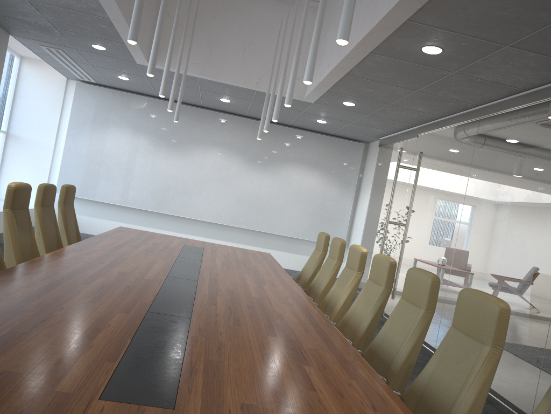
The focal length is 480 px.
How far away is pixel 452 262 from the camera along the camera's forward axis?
6.51 m

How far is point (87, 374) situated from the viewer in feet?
6.03

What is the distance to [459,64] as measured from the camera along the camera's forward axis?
5087 millimetres

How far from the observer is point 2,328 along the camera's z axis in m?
2.15

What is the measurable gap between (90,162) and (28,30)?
376 centimetres

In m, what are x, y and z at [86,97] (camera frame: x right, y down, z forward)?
(-4.13, -2.38, 10.42)

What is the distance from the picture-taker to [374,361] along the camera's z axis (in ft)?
11.8

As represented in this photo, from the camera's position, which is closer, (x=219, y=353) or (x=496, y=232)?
(x=219, y=353)

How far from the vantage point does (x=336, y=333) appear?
3.21m

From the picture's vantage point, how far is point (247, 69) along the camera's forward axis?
787 centimetres

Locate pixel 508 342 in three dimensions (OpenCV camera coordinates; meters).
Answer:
(2.48, 1.44, 5.08)

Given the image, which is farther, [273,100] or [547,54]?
[273,100]

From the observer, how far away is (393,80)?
6.08 metres

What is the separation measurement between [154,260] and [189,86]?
5019 millimetres

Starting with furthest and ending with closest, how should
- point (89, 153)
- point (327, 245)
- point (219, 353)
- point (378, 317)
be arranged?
1. point (89, 153)
2. point (327, 245)
3. point (378, 317)
4. point (219, 353)

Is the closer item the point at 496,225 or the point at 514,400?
the point at 514,400

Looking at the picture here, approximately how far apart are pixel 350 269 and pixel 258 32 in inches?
183

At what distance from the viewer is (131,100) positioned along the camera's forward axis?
10538 mm

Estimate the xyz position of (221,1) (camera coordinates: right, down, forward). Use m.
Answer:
(-0.88, -3.35, 7.78)

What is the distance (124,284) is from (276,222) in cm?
768

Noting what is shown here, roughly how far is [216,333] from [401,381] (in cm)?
138

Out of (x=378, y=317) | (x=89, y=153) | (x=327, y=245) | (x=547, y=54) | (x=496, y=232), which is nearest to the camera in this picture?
(x=378, y=317)

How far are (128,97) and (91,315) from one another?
345 inches
